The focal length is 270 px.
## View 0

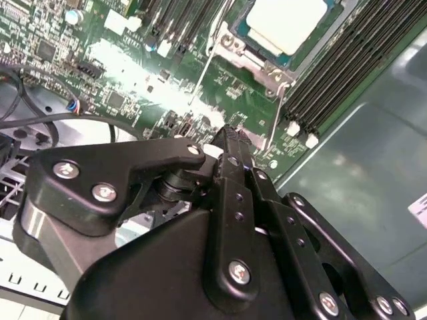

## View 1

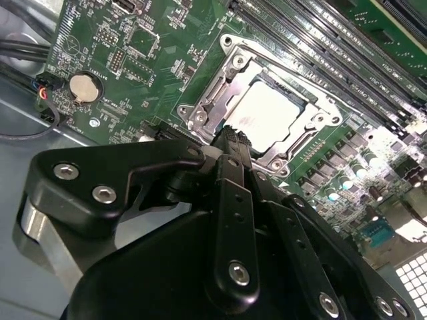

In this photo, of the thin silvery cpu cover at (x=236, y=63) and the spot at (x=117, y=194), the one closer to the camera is the spot at (x=117, y=194).
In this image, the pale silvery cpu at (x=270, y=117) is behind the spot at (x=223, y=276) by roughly five inches.
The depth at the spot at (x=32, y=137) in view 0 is ten inches.
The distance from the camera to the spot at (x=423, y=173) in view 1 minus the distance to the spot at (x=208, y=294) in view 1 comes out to five inches.
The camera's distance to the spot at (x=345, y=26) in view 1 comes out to six inches.
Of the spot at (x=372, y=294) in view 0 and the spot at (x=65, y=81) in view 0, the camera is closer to the spot at (x=372, y=294) in view 0.
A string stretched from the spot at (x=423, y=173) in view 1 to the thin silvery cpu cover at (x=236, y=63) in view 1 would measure six inches.
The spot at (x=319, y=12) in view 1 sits six inches from the camera.
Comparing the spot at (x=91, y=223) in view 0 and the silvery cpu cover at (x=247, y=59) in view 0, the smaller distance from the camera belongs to the spot at (x=91, y=223) in view 0.
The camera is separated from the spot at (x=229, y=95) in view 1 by seven inches.
